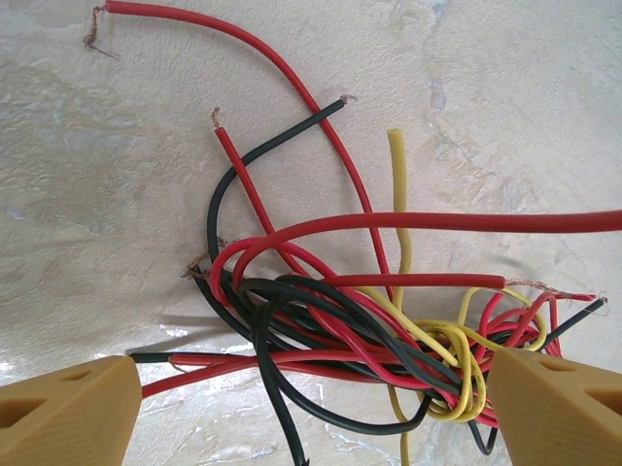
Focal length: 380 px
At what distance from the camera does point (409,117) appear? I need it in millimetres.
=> Roughly 163 mm.
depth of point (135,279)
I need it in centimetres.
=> Roughly 12.3 cm.
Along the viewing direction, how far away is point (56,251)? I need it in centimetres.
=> Roughly 11.3 cm.
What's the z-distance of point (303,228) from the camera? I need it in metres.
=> Roughly 0.109 m.
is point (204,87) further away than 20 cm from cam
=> No.
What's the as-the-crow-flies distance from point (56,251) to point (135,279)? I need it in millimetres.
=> Roughly 24 mm.
